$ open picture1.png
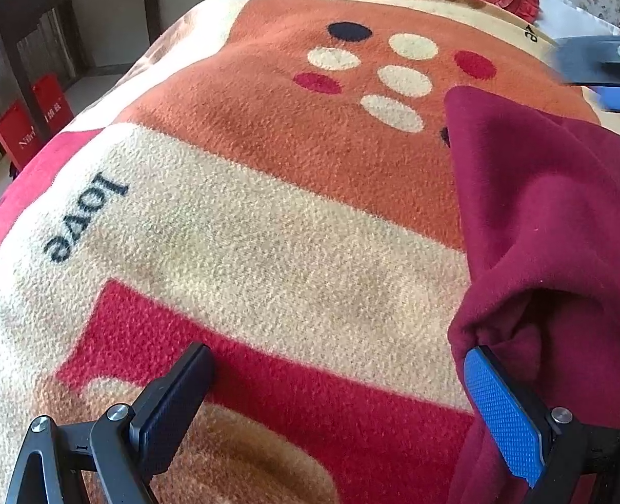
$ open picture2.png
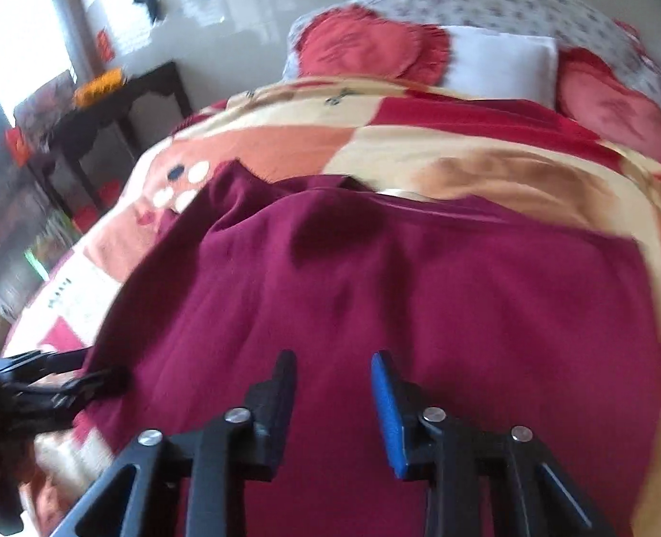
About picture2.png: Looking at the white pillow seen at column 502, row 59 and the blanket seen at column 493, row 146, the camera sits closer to the blanket.
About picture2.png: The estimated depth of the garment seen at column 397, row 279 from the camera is 163mm.
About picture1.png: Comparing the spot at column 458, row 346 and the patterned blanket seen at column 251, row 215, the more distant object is the patterned blanket seen at column 251, row 215.
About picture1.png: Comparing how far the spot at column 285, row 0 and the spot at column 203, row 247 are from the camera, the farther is the spot at column 285, row 0.
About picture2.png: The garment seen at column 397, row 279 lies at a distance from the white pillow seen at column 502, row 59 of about 665mm.
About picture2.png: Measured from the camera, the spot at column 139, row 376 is 169mm away.
